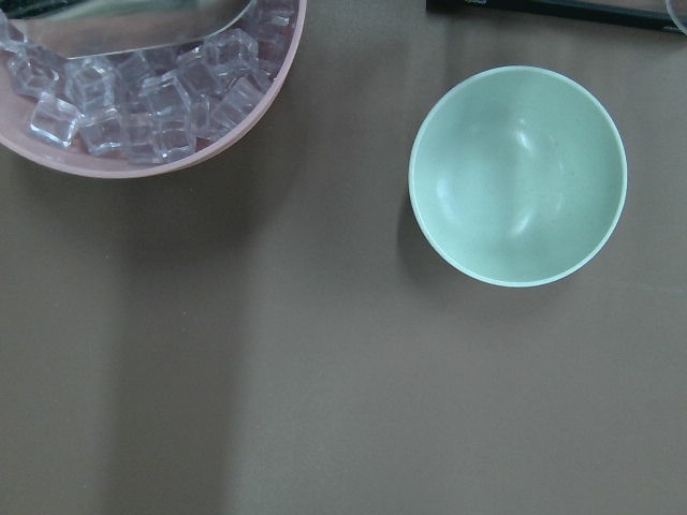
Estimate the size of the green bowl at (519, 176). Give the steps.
Real size ≈ 13.5 cm
Opposite edges: (517, 67), (517, 285)
Apparent size = 285 − 67 = 218 px
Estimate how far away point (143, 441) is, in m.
0.354
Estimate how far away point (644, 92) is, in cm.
36.2
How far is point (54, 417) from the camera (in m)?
0.351
